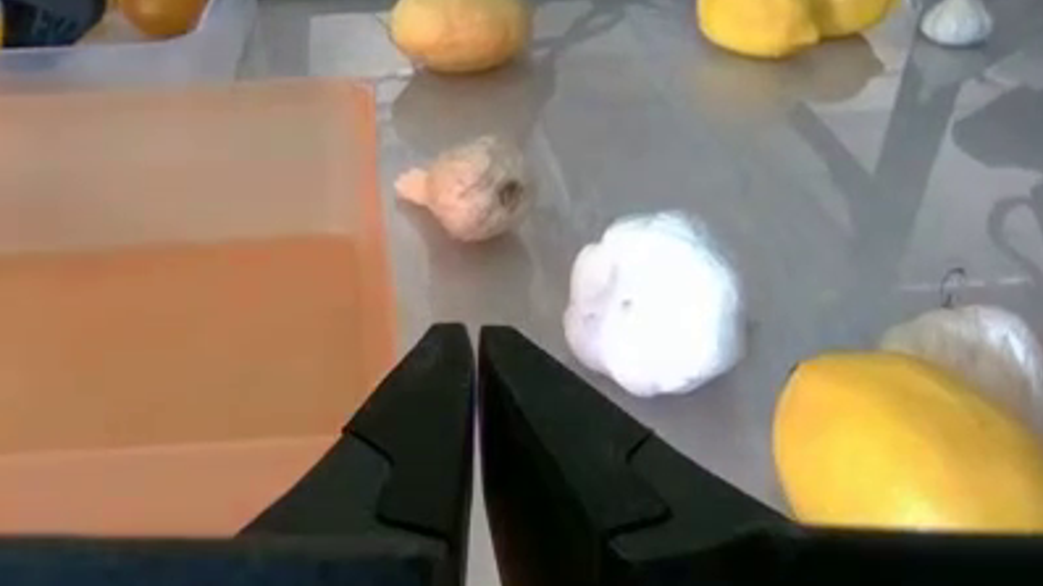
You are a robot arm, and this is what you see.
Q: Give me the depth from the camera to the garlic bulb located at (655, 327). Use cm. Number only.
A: 24.9
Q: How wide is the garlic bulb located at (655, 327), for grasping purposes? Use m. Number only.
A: 0.051
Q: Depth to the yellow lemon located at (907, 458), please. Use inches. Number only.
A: 7.4
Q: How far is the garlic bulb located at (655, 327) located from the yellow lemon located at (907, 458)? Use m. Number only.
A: 0.075
